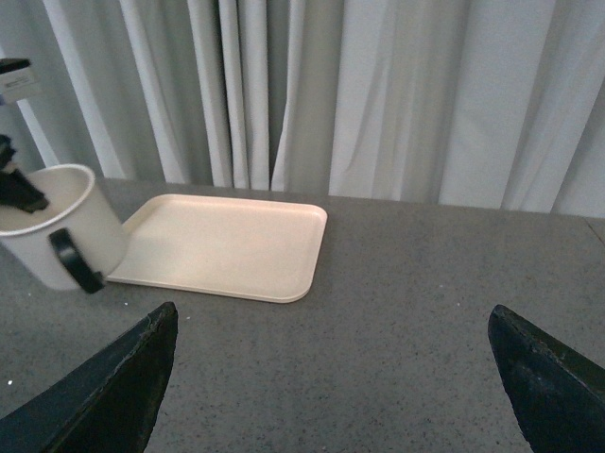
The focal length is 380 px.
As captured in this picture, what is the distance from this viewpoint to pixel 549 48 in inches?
18.97

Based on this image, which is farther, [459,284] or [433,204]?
[433,204]

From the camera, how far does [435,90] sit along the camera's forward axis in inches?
22.08

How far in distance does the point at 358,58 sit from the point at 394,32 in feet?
0.19

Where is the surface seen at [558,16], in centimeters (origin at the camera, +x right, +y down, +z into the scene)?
(31.5, -26.5, 46.1)

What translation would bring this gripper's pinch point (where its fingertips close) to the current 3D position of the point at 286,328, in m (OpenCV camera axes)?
(-0.025, 0.086, 0.314)

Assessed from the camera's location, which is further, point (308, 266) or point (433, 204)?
point (433, 204)

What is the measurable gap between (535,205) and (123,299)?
632 mm

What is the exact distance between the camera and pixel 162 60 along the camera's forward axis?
611 mm

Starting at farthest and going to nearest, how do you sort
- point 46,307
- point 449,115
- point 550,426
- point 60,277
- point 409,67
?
point 449,115 > point 409,67 > point 46,307 > point 60,277 > point 550,426

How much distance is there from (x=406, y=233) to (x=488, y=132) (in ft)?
0.62

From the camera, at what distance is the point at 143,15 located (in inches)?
22.27

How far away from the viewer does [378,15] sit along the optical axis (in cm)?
48.8

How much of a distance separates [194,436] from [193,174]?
0.53m

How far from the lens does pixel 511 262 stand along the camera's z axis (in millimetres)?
516

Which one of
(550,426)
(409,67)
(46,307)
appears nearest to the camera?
(550,426)

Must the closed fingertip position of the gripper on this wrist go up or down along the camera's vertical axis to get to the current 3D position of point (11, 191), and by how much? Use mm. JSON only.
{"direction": "up", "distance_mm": 63}

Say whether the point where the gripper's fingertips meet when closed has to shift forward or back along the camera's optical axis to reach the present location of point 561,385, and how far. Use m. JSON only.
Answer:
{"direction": "back", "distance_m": 0.026}

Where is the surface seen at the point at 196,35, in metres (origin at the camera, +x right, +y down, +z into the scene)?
(-0.158, -0.291, 0.554)

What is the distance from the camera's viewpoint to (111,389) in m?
0.07

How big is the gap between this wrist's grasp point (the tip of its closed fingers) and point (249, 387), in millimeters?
289

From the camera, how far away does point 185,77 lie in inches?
24.99

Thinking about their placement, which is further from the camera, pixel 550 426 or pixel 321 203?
pixel 321 203

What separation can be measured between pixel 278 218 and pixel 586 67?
0.46 metres

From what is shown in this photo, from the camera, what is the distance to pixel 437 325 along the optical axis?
0.42m

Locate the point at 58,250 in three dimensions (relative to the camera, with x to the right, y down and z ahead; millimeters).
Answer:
(-223, 18, 341)

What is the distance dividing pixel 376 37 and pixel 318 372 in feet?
1.41
